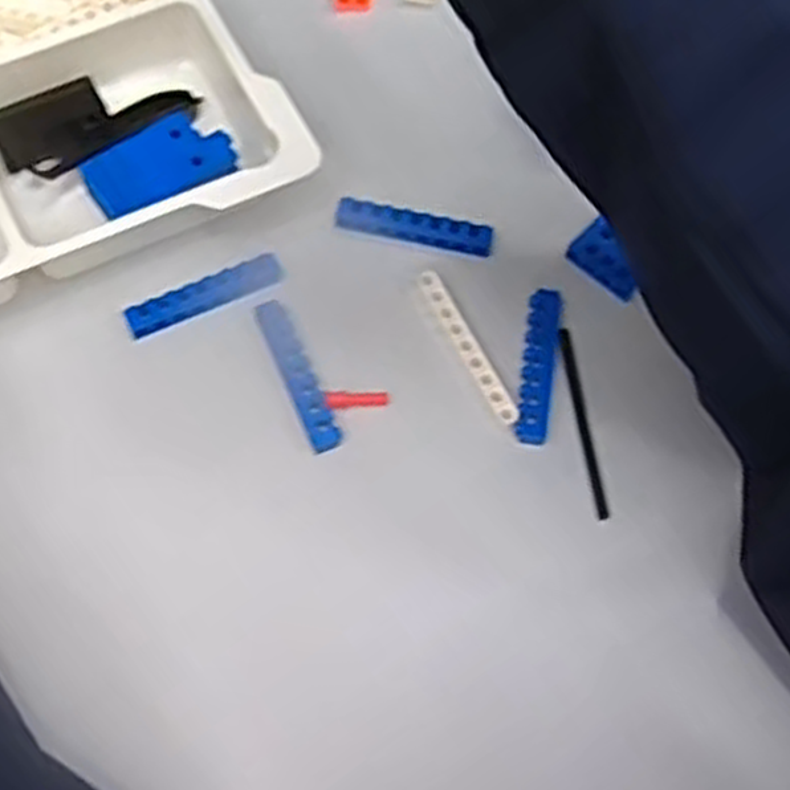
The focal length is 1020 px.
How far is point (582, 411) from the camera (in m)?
0.38
